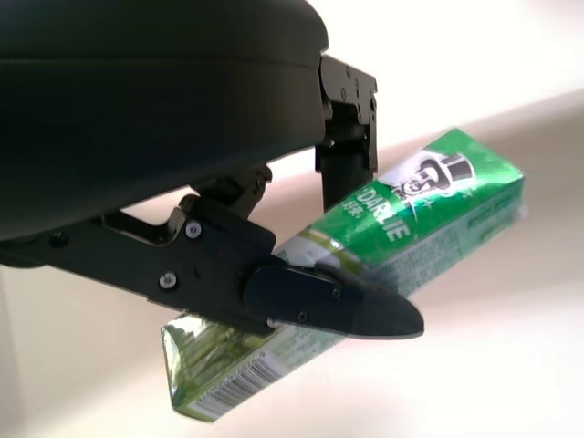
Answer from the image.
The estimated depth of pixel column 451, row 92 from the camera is 333 mm.
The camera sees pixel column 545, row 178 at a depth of 304 mm.
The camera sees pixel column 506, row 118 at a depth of 316 mm.
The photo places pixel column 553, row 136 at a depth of 307 mm.
